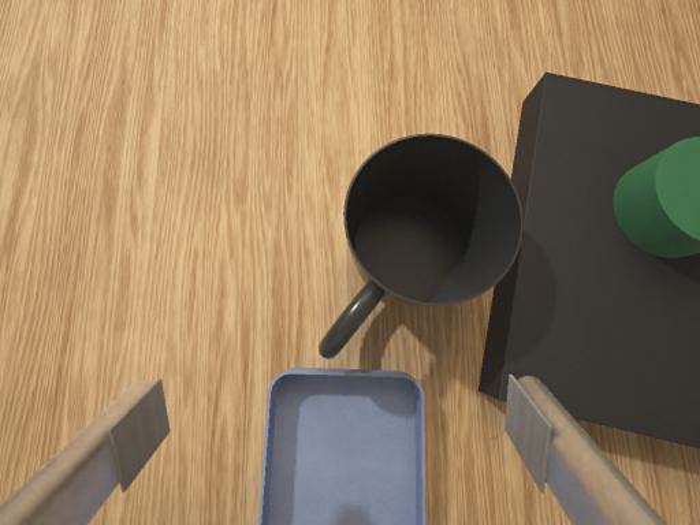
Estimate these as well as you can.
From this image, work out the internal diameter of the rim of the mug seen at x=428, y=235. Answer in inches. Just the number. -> 3.0
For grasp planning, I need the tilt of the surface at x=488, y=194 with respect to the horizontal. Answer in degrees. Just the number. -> 86
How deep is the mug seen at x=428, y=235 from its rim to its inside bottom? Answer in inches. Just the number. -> 2.4
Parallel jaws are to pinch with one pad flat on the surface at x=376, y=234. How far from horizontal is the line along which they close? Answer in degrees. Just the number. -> 90
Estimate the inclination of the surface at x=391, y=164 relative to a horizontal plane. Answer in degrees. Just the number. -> 86
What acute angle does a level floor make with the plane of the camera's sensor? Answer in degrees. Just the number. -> 11
